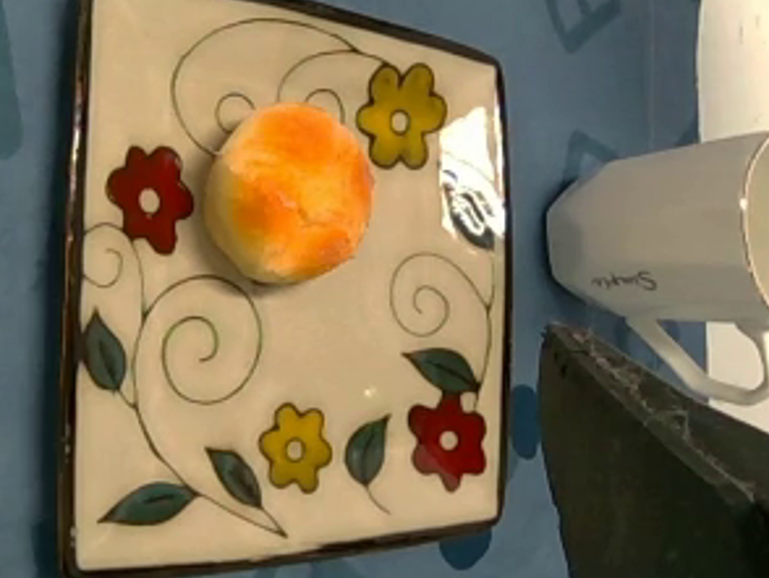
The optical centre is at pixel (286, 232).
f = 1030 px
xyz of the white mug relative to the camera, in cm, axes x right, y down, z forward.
(17.6, 0.1, 43.1)

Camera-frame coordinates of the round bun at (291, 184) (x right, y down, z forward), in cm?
(0.2, -1.7, 35.9)

